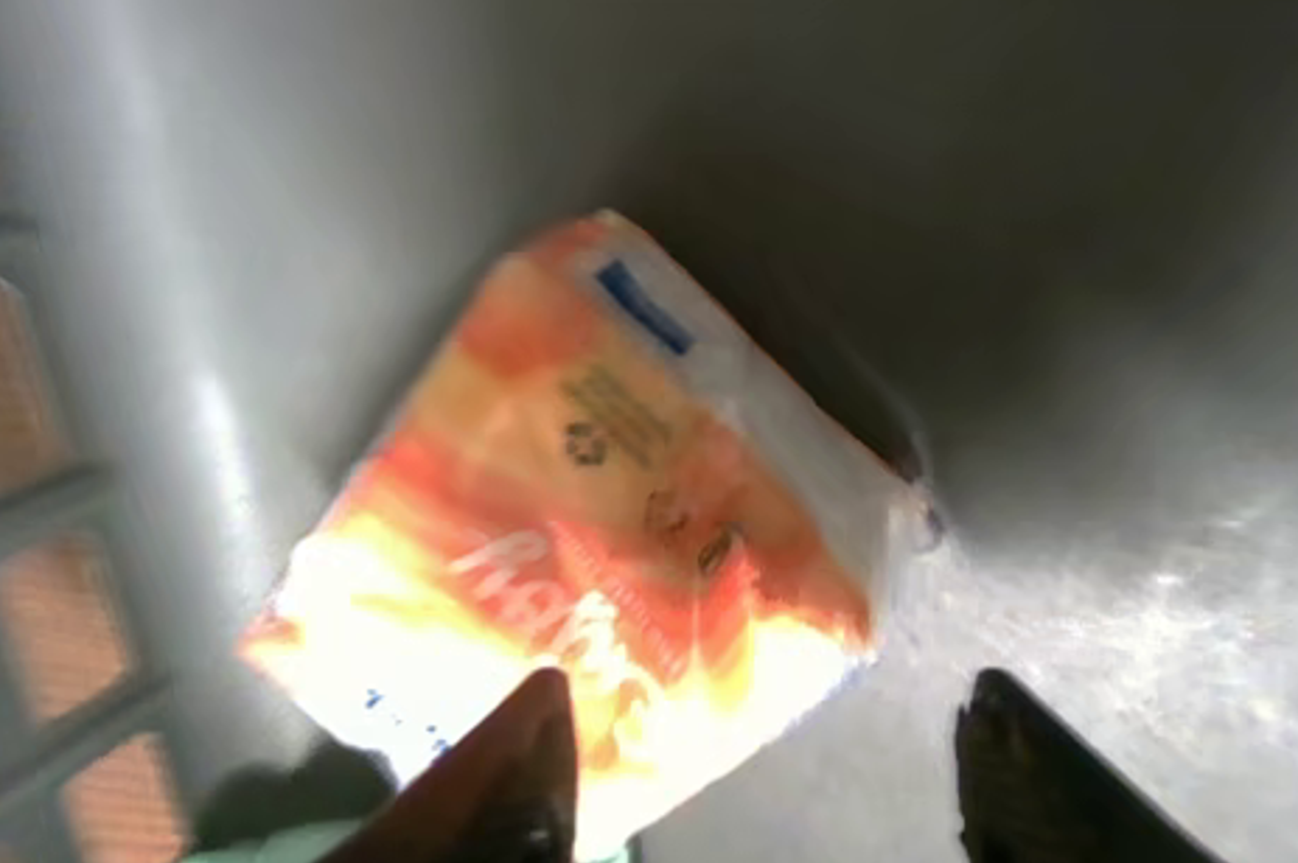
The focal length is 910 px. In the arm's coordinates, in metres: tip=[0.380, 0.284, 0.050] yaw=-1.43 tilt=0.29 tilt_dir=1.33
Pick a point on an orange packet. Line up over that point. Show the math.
Orange packet: at (601, 525)
Spot straight below the gripper: (751, 721)
Gap right in the picture ≈ -0.016 m
Gap up in the picture ≈ 0.020 m
Picture right, in the arm's axes = (cos(yaw), sin(yaw)) = (cos(-1.43), sin(-1.43)) = (0.140, -0.990)
Picture up, in the arm's axes = (-sin(yaw), cos(yaw)) = (0.990, 0.140)
Move = gap right * picture right + gap up * picture up = -0.016 * (0.140, -0.990) + 0.020 * (0.990, 0.140) = (0.018, 0.019) m
Goal = tip + move = (0.380, 0.284) + (0.018, 0.019) = (0.398, 0.303) m
Length of the move = sqrt(0.018^2 + 0.019^2) = 0.026 m
Lined up before moving (within 0.02 m)? 0.026 >= 0.02, so no
